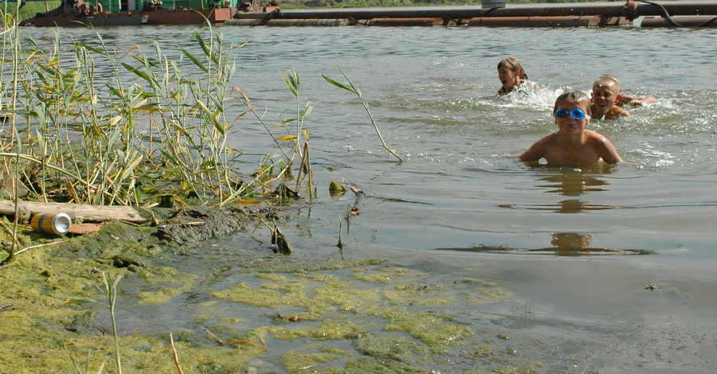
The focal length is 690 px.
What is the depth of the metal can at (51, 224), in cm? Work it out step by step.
Endpoints: (30, 224), (72, 224)
True span ~ 20.1 cm
Apparent span = 72 - 30 = 42 px
Depth = focal length * true span / apparent span = 690 * 20.1 / 42 = 330.2 cm
